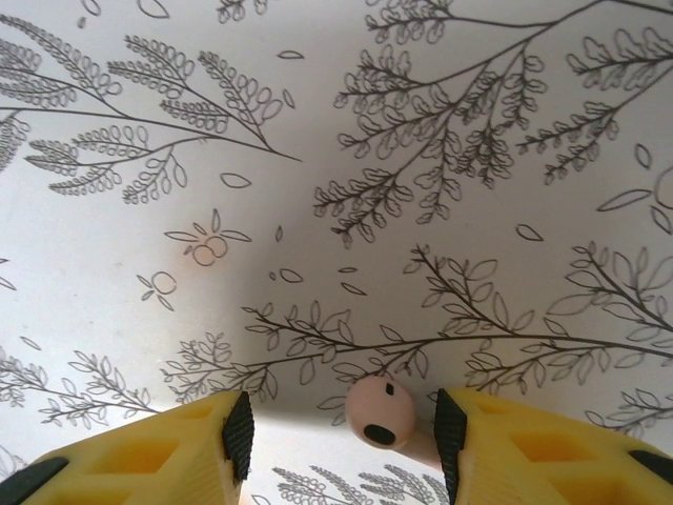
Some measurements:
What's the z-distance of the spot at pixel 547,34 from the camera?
Roughly 0.072 meters.
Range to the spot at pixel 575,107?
Roughly 0.074 meters.
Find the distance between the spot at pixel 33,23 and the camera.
Roughly 0.084 meters.
